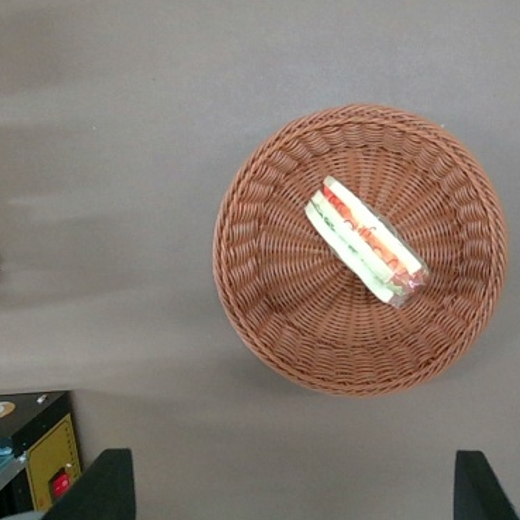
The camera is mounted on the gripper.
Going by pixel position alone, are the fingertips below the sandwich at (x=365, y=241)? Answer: Yes.
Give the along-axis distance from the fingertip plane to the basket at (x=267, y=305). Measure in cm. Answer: In the gripper's forward direction, the gap from the tips to the basket at (x=267, y=305) measures 42.8 cm.
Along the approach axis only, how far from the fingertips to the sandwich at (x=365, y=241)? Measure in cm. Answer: The approach depth from the fingertips to the sandwich at (x=365, y=241) is about 34.5 cm.
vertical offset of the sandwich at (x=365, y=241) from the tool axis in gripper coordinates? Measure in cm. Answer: For the arm to point straight at the sandwich at (x=365, y=241), its up/down shift in the gripper's own frame is 3.4 cm up.
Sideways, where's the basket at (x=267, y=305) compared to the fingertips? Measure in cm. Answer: The horizontal offset in the image from the tool tip to the basket at (x=267, y=305) is 6.3 cm left.
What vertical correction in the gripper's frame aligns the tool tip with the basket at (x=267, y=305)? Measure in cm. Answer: The gripper's vertical error to the basket at (x=267, y=305), expressed in its own frame, is 4.2 cm down.
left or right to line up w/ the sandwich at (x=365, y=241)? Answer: For alignment with the sandwich at (x=365, y=241), the direction of travel is right.
